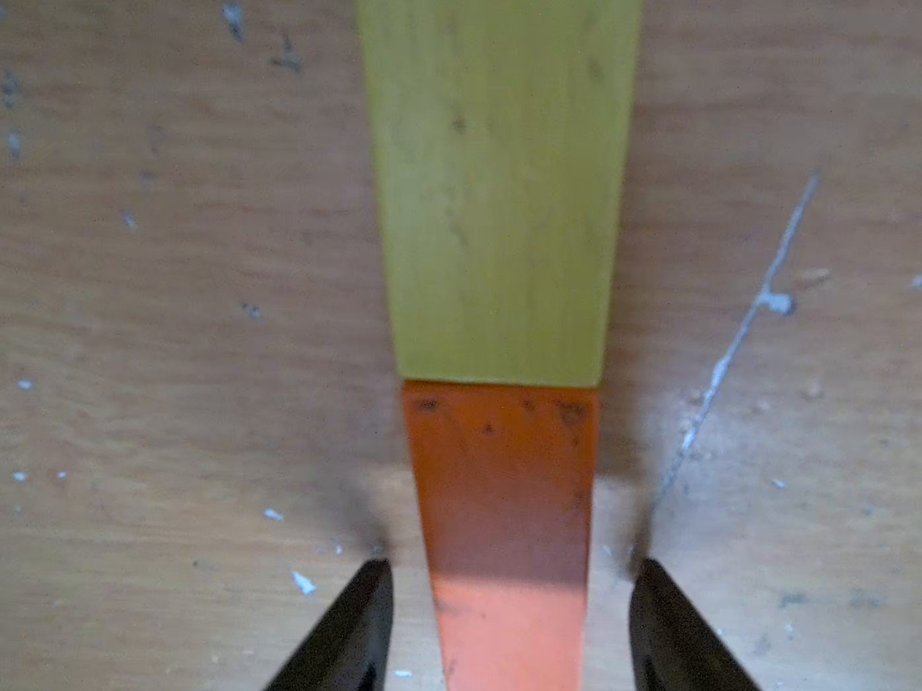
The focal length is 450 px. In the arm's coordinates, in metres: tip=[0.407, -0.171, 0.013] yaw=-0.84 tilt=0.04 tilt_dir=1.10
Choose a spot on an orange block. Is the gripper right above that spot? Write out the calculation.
Orange block: at (505, 480)
Going straight down, the gripper lands at: (503, 583)
Error right in the picture ≈ 0.000 m
Error up in the picture ≈ 0.035 m
Picture right, in the arm's axes = (cos(yaw), sin(yaw)) = (cos(-0.84), sin(-0.84)) = (0.667, -0.745)
Picture up, in the arm's axes = (-sin(yaw), cos(yaw)) = (0.745, 0.667)
Move = error right · picture right + error up · picture up = 0.000 · (0.667, -0.745) + 0.035 · (0.745, 0.667) = (0.026, 0.023) m
Target = tip + move = (0.407, -0.171) + (0.026, 0.023) = (0.433, -0.148) m
Length of the move = √(0.026² + 0.023²) = 0.035 m
Lined up (within 0.02 m)? 0.035 ≥ 0.02, so no
